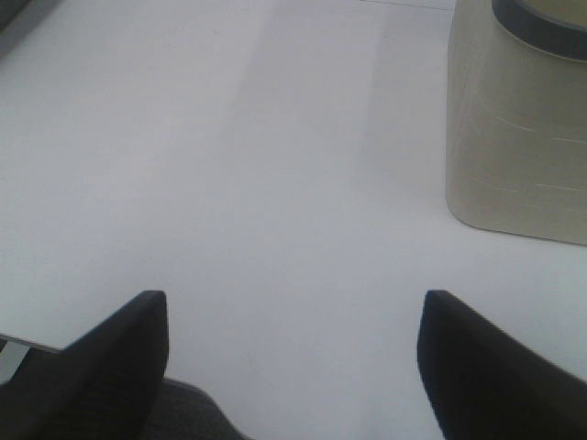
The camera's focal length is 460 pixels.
> How far should I advance the hand so its fingertips are level with the beige basket @ (514,137)? (in cm) A rough figure will do.
21cm.
> how much left or right till im lined up with the beige basket @ (514,137)
(in cm) A rough figure will do.
16cm right.
